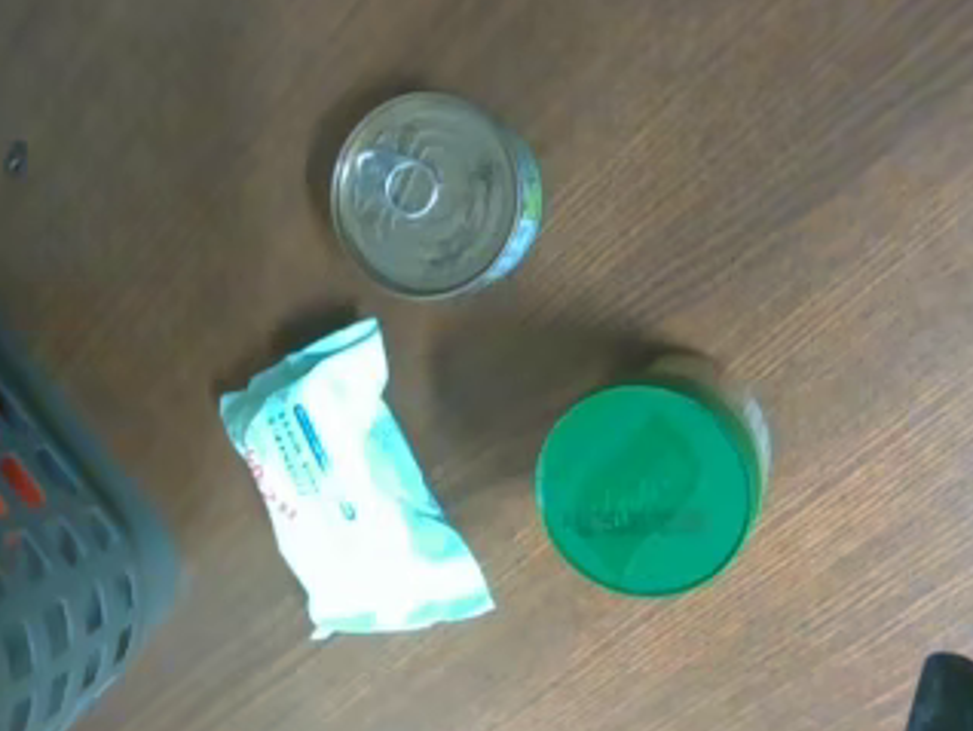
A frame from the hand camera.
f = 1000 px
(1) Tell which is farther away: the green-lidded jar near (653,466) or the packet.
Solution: the packet
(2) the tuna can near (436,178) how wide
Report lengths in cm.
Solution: 7.8 cm
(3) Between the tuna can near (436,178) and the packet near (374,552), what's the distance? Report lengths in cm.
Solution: 14.4 cm
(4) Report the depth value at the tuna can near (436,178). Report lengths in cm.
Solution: 36.7 cm
